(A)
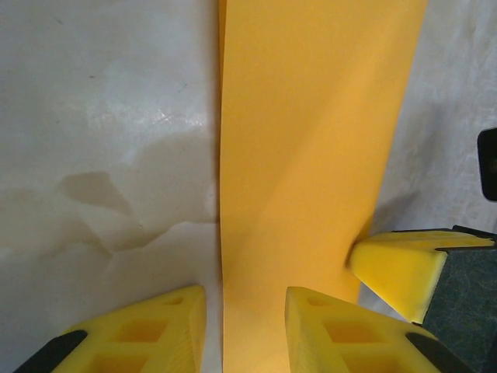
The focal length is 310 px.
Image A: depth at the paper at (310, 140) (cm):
10.8
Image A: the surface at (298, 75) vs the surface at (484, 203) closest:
surface at (298, 75)
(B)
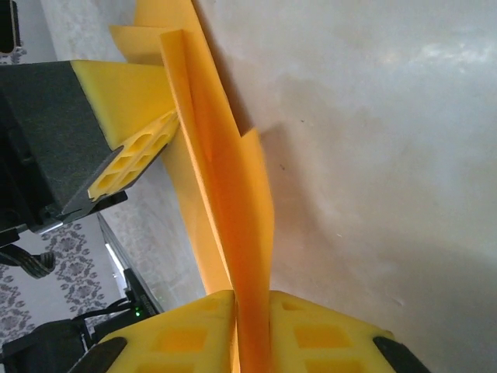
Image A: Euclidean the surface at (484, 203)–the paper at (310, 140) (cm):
39.7
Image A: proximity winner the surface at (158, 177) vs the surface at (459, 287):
surface at (158, 177)
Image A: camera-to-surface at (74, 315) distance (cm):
6.9
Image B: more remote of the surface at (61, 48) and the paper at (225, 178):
surface at (61, 48)
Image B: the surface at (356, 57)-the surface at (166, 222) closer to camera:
surface at (356, 57)
